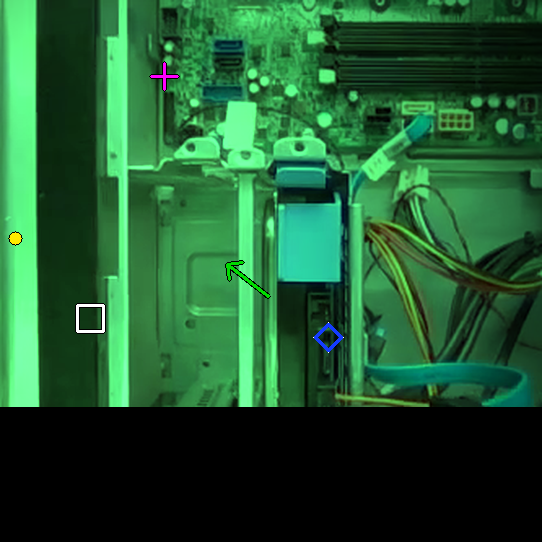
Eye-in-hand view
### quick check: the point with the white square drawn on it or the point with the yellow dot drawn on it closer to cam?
The point with the white square drawn on it

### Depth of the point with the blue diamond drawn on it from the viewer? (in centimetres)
22.0 cm

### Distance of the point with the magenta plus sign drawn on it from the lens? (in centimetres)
36.2 cm

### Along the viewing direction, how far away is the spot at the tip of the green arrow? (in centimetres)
37.3 cm

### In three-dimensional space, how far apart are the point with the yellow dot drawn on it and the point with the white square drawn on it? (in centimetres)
20.4 cm

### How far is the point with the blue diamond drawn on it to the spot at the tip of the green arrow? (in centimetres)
16.0 cm

